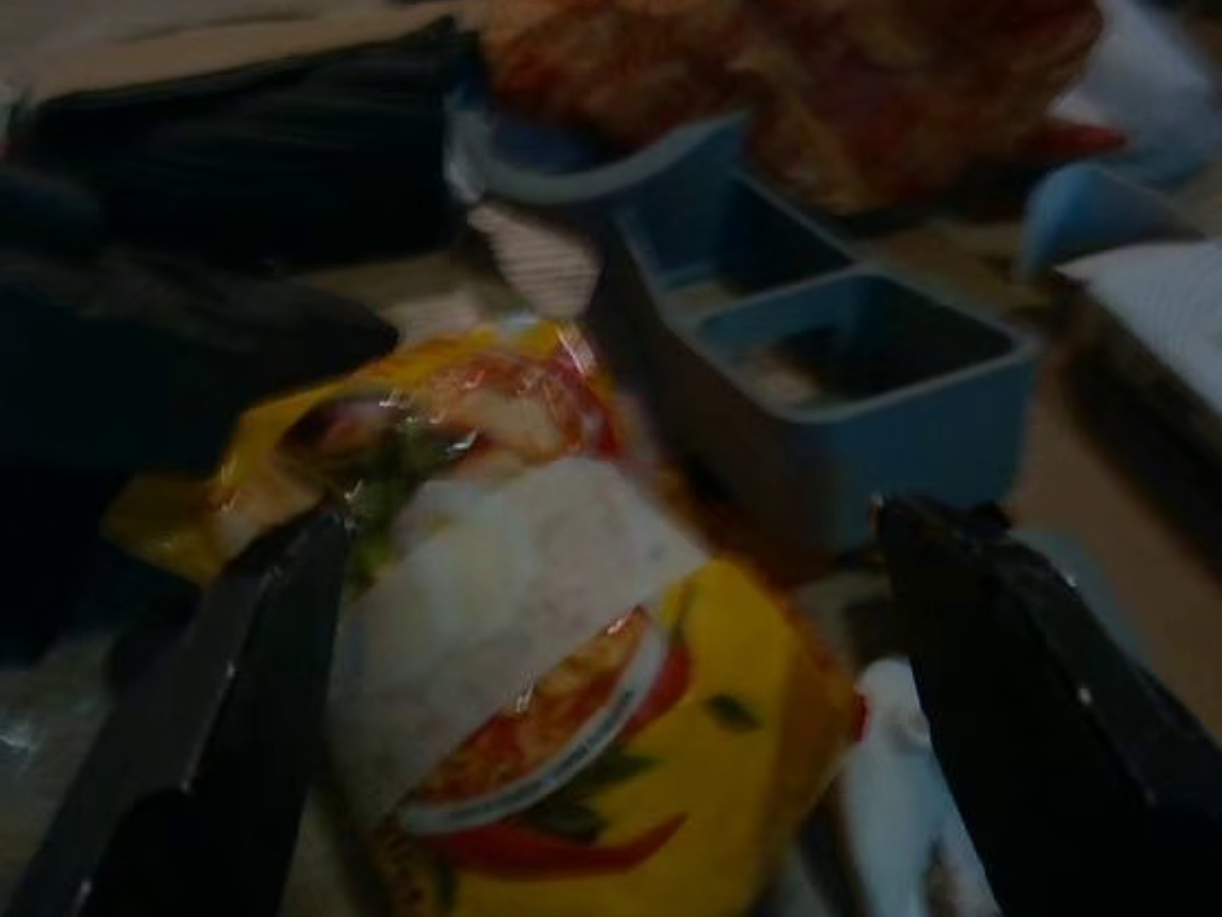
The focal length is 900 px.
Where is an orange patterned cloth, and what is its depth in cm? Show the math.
Location: (898, 16)
Edge pixels: (485, 38), (1093, 38)
Size in pixels = 1093 − 485 = 608 px
Physical size ≈ 13.8 cm
Depth = focal length × physical size ÷ size in pixels = 900 × 13.8 ÷ 608 = 20.4 cm
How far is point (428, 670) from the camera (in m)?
0.117
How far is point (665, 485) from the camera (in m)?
0.174
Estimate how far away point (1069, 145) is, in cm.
20.4
